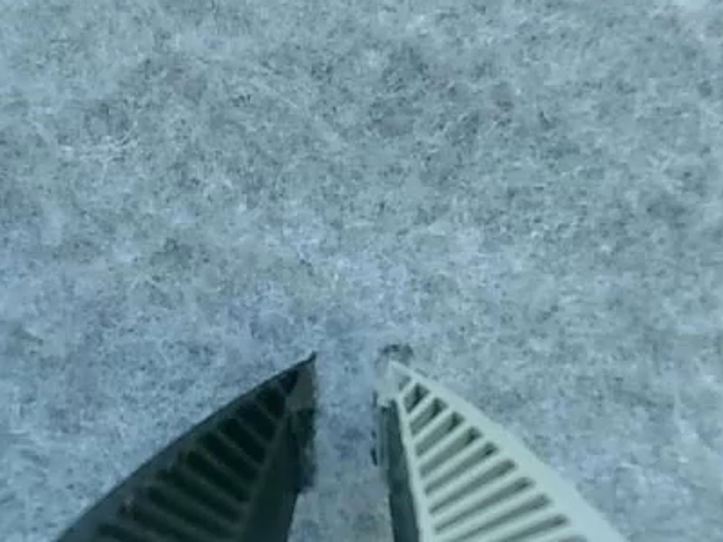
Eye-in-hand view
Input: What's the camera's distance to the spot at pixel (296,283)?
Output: The depth is 135 millimeters.
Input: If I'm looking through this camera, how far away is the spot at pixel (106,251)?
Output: 138 millimeters from the camera.
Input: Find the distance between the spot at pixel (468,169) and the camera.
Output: Estimated at 134 millimeters.
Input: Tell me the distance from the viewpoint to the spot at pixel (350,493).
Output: That's 133 millimeters.
